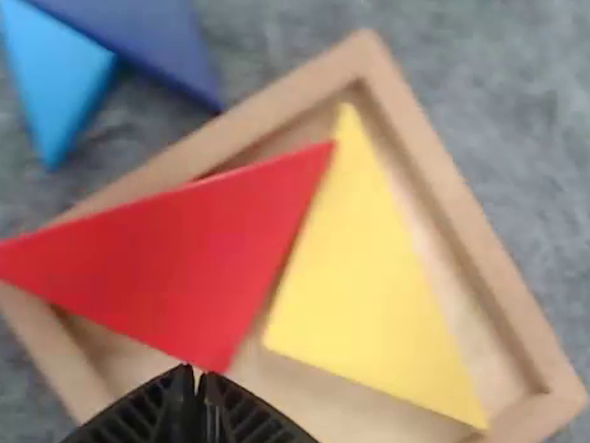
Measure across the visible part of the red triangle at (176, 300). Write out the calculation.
True size: about 4.4 cm
Endpoints: (146, 200), (196, 365)
Size in pixels = sqrt((196 - 146)^2 + (365 - 200)^2) = 172 px
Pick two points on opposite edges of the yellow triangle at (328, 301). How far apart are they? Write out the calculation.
True size: about 4.6 cm
Endpoints: (266, 328), (420, 263)
Size in pixels = sqrt((420 - 266)^2 + (328 - 263)^2) = 167 px
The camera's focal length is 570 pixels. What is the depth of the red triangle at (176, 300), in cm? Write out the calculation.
Depth = focal length * true size / size in pixels = 570 * 4.4 / 172 = 14.6 cm
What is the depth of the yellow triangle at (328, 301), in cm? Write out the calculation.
Depth = focal length * true size / size in pixels = 570 * 4.6 / 167 = 15.7 cm
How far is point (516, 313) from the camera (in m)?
0.160
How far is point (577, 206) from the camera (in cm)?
17.4
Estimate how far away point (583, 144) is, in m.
0.174
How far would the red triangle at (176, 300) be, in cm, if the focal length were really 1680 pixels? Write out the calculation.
Depth = focal length * true size / size in pixels = 1680 * 4.4 / 172 = 43.0 cm
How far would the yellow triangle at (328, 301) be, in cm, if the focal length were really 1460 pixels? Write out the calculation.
Depth = focal length * true size / size in pixels = 1460 * 4.6 / 167 = 40.2 cm
